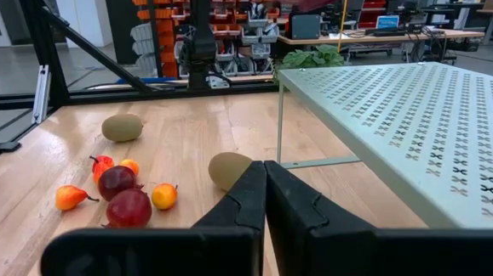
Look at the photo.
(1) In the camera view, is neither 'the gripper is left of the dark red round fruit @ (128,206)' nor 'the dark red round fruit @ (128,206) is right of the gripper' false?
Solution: no
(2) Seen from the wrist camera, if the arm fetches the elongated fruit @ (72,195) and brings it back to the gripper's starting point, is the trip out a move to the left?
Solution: yes
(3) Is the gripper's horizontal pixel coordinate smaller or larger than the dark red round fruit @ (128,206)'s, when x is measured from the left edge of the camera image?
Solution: larger
